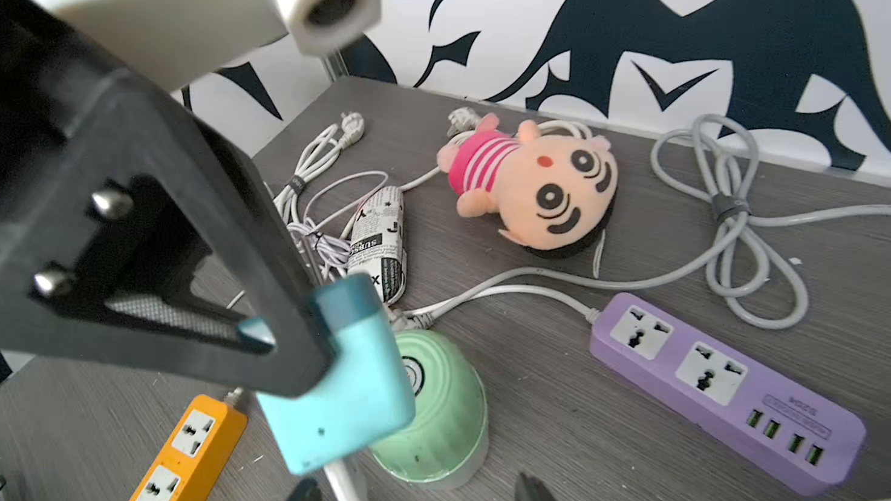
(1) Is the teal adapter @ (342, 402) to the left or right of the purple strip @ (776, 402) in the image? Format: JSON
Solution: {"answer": "left"}
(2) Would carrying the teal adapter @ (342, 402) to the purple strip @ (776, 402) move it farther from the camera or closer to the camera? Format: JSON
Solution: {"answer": "farther"}
